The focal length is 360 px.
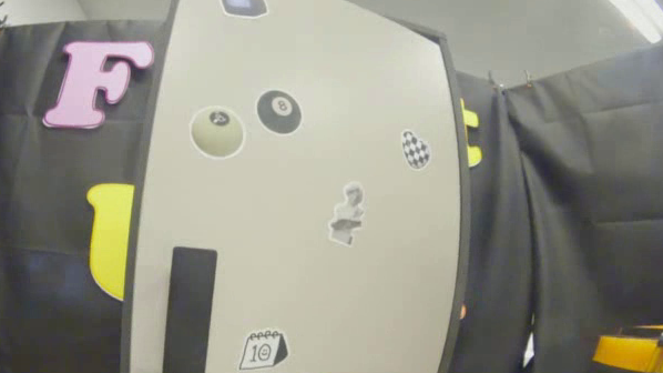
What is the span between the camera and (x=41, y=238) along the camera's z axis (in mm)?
620

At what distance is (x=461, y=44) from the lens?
81.28 inches

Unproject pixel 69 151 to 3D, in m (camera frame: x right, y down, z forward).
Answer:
(-0.642, -0.115, 0.703)

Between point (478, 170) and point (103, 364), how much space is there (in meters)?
1.23

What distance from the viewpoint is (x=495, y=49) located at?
75.26 inches

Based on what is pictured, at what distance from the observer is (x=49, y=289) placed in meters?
0.60

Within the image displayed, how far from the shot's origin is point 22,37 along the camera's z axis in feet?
2.31

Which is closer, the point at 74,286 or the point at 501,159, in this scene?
the point at 74,286

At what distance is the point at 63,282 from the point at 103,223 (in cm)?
19.5

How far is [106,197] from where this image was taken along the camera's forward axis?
712 millimetres

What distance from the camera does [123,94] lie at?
2.616 feet

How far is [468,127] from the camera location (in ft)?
3.71

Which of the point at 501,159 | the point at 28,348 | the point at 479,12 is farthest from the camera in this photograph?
the point at 479,12

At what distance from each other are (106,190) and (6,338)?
527 millimetres

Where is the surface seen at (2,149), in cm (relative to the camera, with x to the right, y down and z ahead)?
(-83.2, -13.5, 62.0)

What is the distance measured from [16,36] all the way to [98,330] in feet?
3.51

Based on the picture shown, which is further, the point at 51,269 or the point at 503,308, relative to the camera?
the point at 503,308

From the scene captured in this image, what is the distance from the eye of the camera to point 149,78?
837 millimetres

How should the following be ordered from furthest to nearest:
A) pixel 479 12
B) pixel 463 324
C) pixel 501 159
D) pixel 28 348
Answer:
pixel 479 12 → pixel 501 159 → pixel 463 324 → pixel 28 348

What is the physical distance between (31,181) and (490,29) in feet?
7.81

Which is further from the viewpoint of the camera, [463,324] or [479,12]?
[479,12]

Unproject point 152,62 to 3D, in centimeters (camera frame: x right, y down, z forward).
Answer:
(-47.5, -41.1, 85.1)

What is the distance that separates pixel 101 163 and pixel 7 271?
40.4 centimetres
